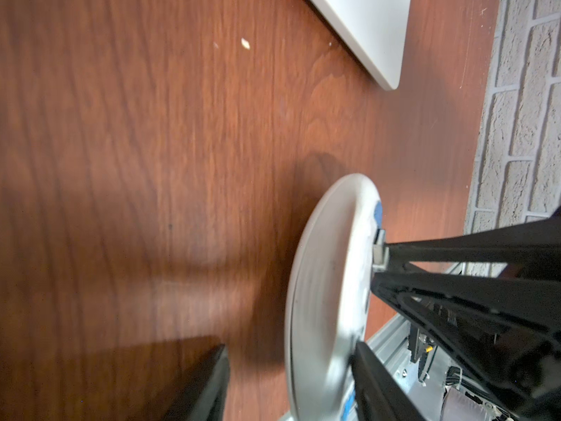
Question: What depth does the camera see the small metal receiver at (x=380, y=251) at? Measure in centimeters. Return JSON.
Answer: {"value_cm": 11.4}

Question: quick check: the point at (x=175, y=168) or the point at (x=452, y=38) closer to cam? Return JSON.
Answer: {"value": "point at (x=175, y=168)"}

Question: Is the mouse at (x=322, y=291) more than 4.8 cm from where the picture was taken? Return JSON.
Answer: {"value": true}

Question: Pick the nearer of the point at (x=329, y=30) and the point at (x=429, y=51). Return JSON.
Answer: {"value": "point at (x=329, y=30)"}

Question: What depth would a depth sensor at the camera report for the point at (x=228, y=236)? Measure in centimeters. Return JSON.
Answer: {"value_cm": 9.1}

